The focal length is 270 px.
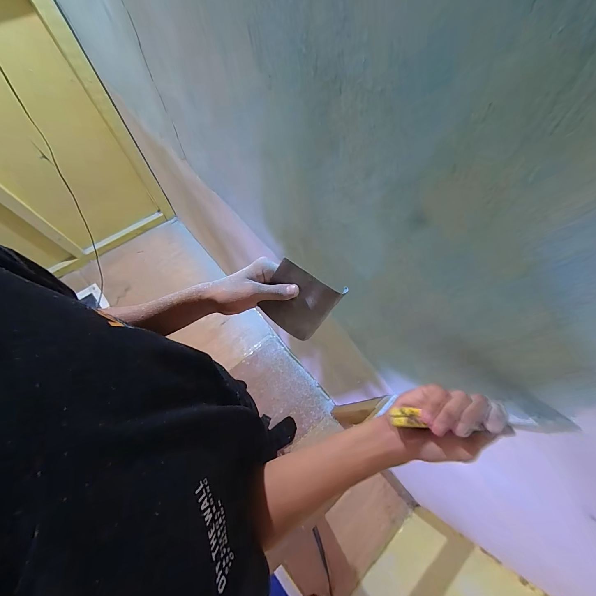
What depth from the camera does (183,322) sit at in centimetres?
40.8

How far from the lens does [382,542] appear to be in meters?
1.274

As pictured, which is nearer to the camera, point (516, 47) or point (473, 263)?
point (516, 47)

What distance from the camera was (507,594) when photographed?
29.30 inches

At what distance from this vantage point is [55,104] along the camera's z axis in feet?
3.666

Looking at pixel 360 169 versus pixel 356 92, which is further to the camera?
pixel 360 169

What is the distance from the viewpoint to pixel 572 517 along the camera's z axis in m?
0.700

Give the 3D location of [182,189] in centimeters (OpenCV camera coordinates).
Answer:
(-71.1, -66.8, 168.8)

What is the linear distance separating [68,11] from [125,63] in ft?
1.080

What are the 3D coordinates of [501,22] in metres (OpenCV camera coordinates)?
(0.115, -0.155, 0.155)

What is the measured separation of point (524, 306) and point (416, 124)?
0.186 meters

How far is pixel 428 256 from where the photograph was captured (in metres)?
0.306

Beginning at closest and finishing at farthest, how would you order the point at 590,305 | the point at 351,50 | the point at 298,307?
the point at 590,305 → the point at 351,50 → the point at 298,307

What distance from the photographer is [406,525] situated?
4.207 feet

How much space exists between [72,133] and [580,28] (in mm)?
1737

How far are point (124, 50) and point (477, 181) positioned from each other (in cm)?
111.6

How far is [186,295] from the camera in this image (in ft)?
1.207

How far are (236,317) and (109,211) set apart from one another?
105.9 cm

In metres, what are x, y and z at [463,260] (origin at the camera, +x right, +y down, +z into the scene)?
(0.163, -0.037, 0.270)

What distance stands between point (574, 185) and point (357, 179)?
7.49 inches

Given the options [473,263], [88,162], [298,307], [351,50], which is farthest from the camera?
[88,162]

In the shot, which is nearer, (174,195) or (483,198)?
(483,198)

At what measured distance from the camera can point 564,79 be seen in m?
0.150
